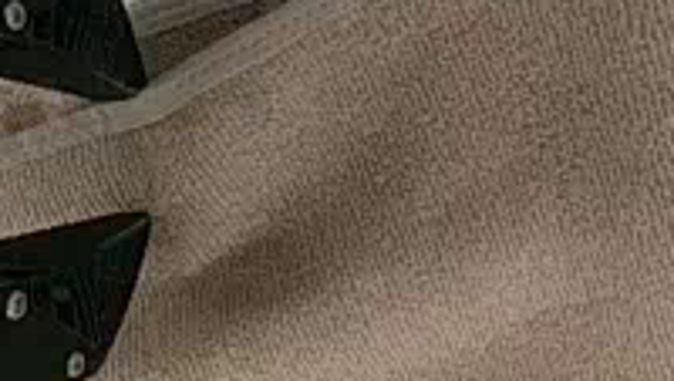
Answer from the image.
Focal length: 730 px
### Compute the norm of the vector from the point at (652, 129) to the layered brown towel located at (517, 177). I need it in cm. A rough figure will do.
4 cm

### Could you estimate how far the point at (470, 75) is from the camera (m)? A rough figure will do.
0.20 m

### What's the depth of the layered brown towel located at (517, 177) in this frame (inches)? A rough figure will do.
8 in

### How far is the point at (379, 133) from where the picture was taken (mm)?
204 mm

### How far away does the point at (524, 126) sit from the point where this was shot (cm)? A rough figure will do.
20 cm

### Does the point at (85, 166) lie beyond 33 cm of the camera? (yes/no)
no

